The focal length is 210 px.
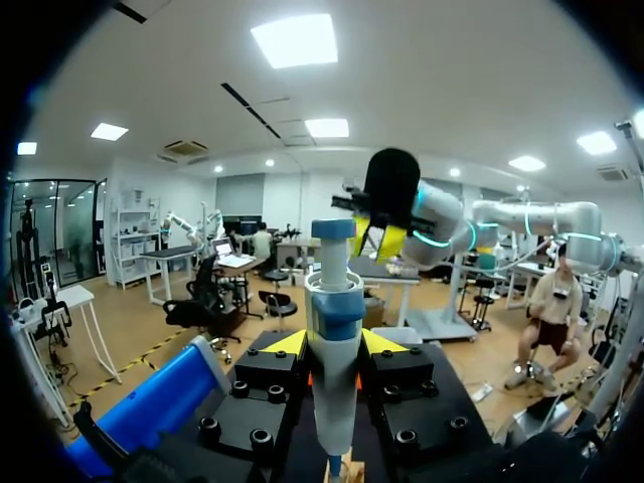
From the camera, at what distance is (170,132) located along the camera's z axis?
2173 mm

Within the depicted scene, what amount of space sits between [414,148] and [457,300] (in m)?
2.861

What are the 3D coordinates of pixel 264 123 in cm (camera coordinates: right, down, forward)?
(-98.5, -185.5, 256.8)

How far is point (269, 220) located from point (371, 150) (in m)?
3.139

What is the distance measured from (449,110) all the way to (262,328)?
338.3 cm

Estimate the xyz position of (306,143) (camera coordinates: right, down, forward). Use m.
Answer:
(-0.477, -1.989, 3.548)

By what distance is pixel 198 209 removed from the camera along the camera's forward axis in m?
5.039

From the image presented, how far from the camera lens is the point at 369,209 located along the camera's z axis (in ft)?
0.869

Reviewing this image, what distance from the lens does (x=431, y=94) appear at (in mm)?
1622

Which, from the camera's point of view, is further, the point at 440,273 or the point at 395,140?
the point at 440,273

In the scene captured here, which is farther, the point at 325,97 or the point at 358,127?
the point at 358,127

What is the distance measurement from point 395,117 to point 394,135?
0.633 metres

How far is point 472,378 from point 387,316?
1.461 m

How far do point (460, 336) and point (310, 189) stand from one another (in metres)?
4.533

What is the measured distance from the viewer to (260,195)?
17.284 feet

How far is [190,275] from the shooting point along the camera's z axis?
11.204 ft

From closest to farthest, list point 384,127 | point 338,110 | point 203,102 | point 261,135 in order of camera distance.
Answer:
1. point 203,102
2. point 338,110
3. point 384,127
4. point 261,135

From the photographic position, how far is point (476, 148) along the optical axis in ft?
8.870

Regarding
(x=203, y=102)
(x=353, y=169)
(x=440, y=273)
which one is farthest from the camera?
(x=353, y=169)

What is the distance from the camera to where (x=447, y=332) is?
1.988m

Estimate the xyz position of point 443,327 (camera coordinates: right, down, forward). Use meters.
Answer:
(1.277, 0.875, 2.121)

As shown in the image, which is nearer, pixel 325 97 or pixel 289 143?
pixel 325 97

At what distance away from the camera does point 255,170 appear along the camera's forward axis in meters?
5.003
